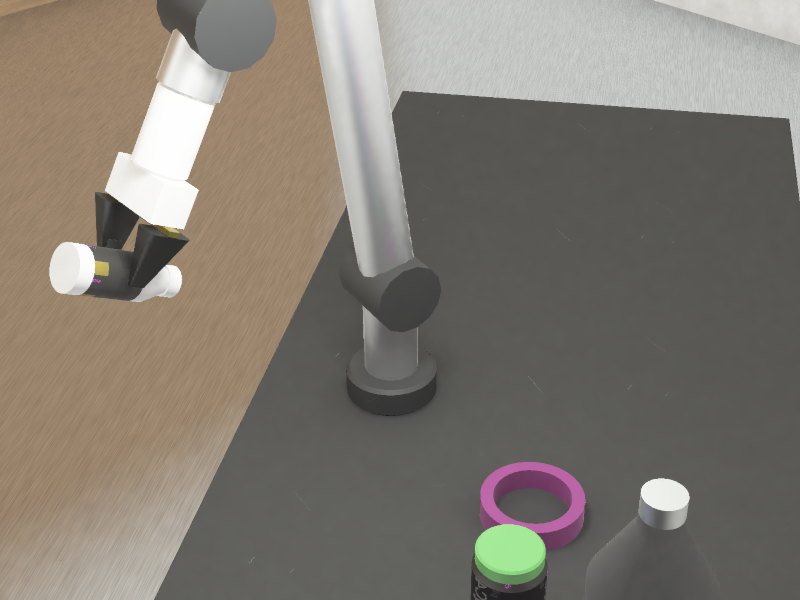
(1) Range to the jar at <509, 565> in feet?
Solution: 3 feet
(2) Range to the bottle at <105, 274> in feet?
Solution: 4 feet
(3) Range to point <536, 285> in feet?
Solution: 5 feet
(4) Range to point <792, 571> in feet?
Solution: 4 feet
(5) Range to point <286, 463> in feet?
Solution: 4 feet
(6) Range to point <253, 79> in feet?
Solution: 12 feet
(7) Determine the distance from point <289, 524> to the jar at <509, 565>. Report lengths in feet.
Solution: 1 foot
